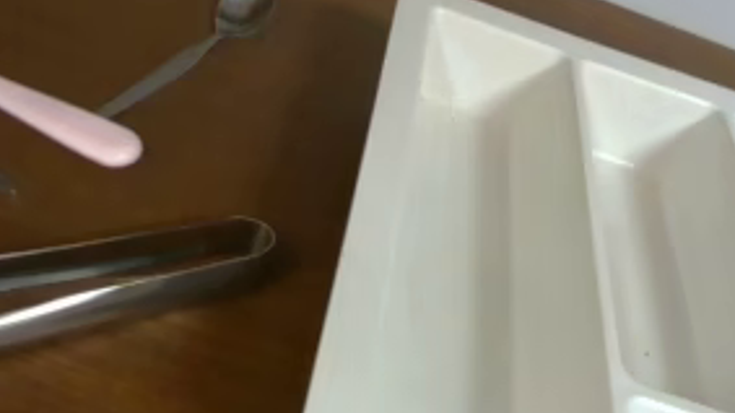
> For this image, is the camera closer to the spot at pixel (x=702, y=92) or not, when compared with the spot at pixel (x=16, y=401)?
no
> For this image, is the camera closer to the spot at pixel (x=190, y=3) or not, when compared with the spot at pixel (x=84, y=380)?
no
> For this image, is the camera closer to the spot at pixel (x=359, y=50) or not, when compared with the spot at pixel (x=14, y=396)?
no
